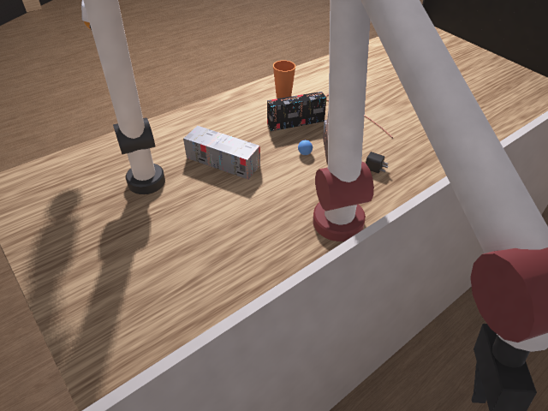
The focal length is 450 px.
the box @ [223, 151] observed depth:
1.22 m
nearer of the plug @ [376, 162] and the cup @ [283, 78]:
the plug
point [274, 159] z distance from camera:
1.31 m
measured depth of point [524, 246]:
0.47 m
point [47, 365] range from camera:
1.66 m
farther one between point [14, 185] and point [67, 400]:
point [67, 400]
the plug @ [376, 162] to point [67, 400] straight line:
1.30 m
